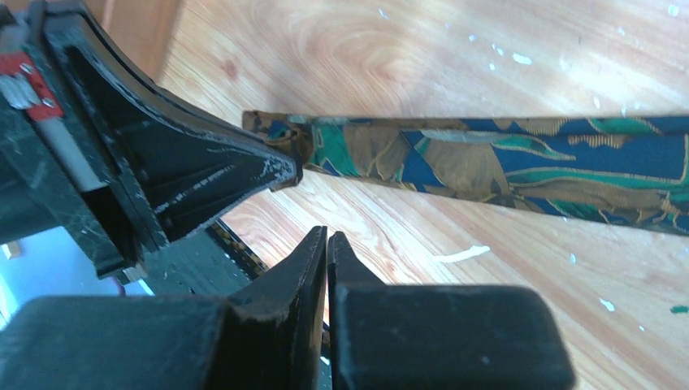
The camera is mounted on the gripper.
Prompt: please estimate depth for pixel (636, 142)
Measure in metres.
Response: 0.14 metres

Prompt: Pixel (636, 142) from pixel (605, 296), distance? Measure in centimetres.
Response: 8 centimetres

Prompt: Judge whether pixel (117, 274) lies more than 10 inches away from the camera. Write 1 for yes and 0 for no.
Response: 0

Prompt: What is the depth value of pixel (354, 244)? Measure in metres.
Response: 0.24 metres

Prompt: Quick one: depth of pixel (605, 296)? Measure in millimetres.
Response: 167 millimetres

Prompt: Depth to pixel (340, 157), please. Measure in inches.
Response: 8 inches

